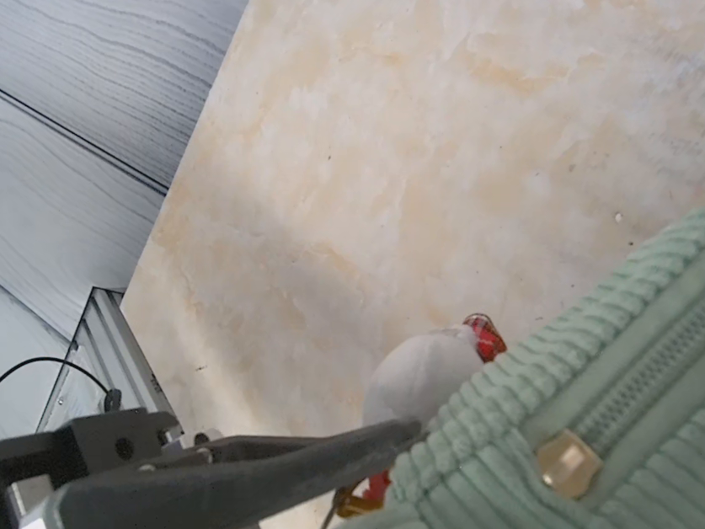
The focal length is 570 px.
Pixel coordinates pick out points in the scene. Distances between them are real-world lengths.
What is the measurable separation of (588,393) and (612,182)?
208 mm

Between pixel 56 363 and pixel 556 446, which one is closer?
pixel 556 446

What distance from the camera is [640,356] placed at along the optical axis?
0.094 m

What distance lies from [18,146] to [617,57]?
1.746 ft

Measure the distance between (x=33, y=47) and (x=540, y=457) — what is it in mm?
593

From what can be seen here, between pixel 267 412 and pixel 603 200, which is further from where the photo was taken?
pixel 267 412

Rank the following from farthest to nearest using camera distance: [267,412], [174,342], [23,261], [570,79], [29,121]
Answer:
[23,261] → [29,121] → [174,342] → [267,412] → [570,79]

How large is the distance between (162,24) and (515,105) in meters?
0.392

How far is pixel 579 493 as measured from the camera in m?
0.087

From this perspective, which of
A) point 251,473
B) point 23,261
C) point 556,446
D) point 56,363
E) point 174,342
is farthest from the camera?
point 56,363

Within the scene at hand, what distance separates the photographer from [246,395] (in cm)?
42.8

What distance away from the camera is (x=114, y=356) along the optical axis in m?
0.583

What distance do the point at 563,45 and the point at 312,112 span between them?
19.9cm

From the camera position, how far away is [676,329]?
0.096 metres

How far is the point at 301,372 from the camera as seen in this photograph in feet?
1.280

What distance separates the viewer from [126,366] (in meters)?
0.561

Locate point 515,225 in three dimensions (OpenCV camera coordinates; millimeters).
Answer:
(86, -17, 305)

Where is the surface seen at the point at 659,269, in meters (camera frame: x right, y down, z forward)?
(0.054, 0.001, 0.101)

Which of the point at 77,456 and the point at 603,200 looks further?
the point at 603,200

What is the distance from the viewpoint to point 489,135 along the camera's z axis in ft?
1.089

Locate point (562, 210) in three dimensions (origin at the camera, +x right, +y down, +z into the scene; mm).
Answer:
(105, -23, 290)

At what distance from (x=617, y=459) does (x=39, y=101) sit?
606 mm

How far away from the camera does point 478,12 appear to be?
14.21 inches
